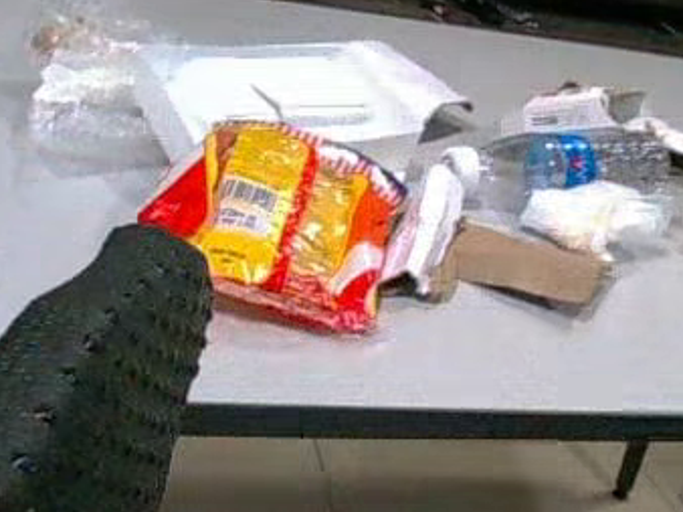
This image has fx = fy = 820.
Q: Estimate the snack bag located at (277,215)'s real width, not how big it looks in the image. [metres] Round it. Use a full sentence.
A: The span of the snack bag located at (277,215) from edge to edge is 0.11 m.
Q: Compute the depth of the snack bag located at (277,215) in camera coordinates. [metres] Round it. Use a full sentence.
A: The range from the camera to the snack bag located at (277,215) is 0.37 m.
